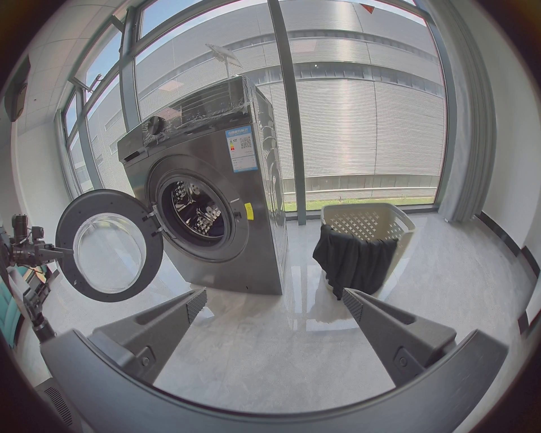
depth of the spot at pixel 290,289 0.686 m
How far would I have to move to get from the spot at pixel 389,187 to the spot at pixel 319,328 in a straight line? 1.266 m
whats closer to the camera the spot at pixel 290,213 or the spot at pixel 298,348 the spot at pixel 298,348
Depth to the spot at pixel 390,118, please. 0.789 m
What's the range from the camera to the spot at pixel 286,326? 0.524 m
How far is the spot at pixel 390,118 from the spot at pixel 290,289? 1.387 m
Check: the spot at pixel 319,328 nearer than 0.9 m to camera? yes
